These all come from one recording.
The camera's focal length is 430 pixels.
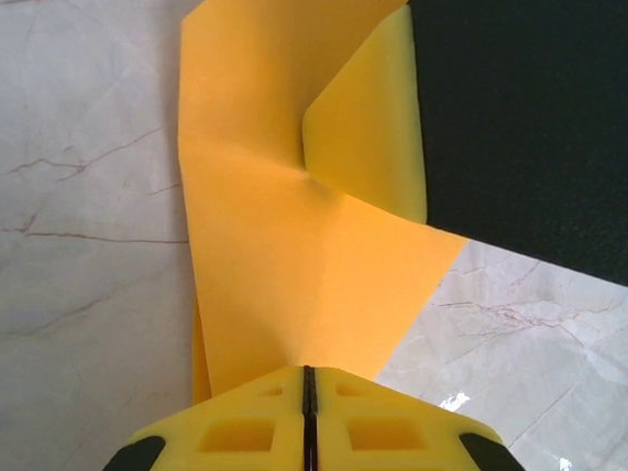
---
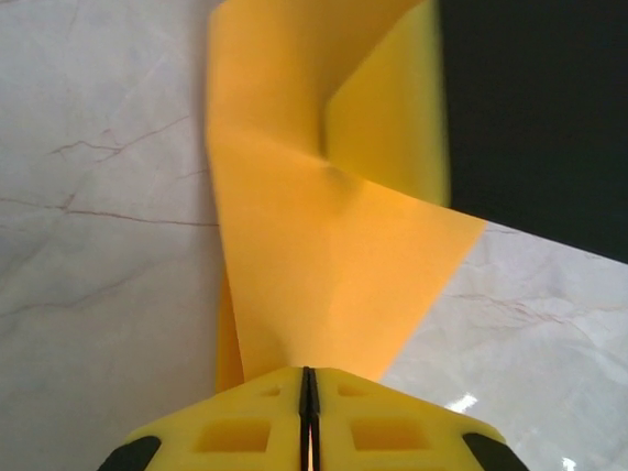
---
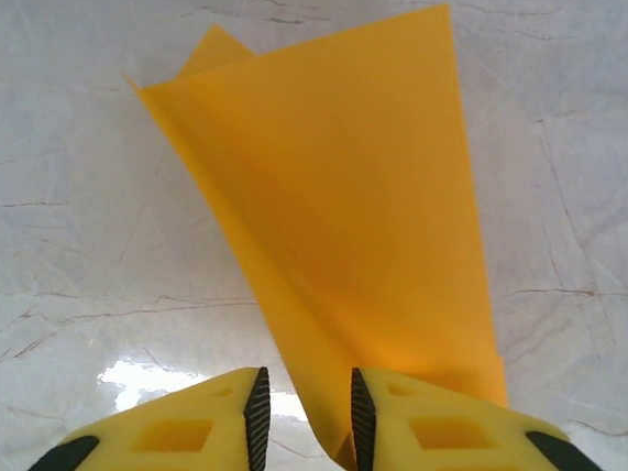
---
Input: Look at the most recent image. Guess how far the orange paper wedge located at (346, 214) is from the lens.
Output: about 0.125 metres
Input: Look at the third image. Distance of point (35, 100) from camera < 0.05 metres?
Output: no
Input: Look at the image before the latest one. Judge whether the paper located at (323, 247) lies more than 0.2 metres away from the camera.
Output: no
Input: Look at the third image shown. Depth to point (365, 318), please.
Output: about 0.132 metres
